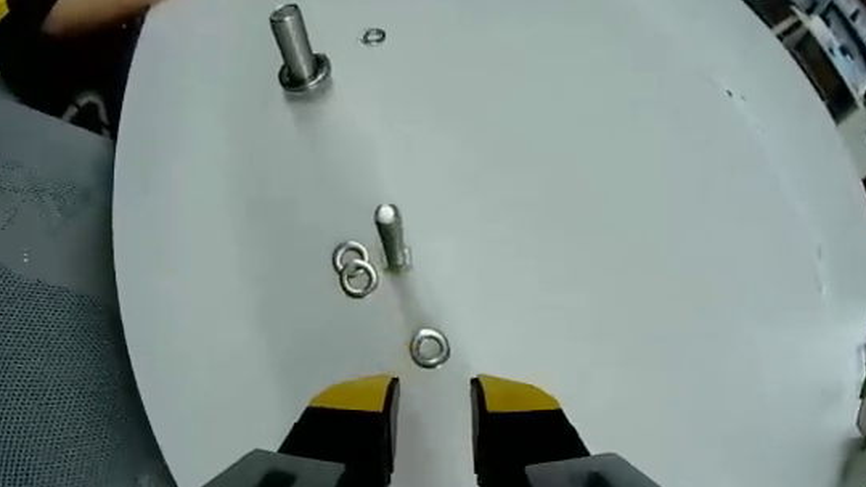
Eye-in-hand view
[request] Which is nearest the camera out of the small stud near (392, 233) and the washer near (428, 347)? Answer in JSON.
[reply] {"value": "small stud"}
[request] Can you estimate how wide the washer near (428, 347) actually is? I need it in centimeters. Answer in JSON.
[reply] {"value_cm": 2.0}
